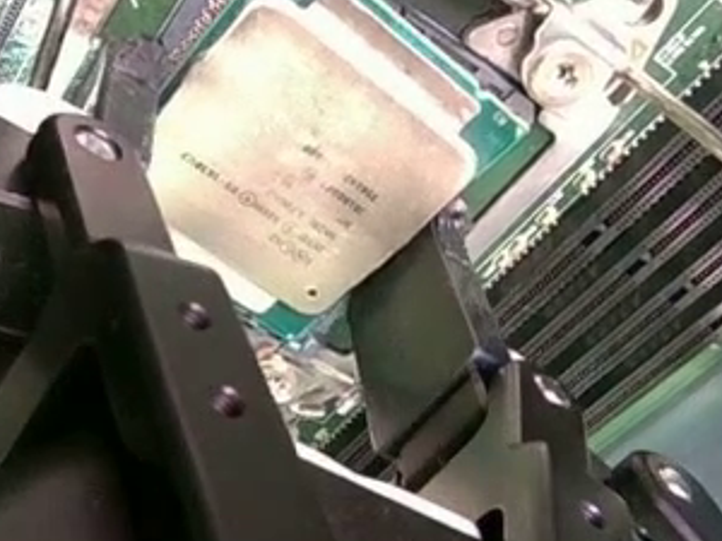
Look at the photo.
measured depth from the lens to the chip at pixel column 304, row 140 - 0.14 meters
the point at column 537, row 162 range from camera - 0.15 meters
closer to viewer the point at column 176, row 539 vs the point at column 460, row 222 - the point at column 176, row 539
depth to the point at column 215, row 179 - 0.14 meters
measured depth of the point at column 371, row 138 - 0.14 meters
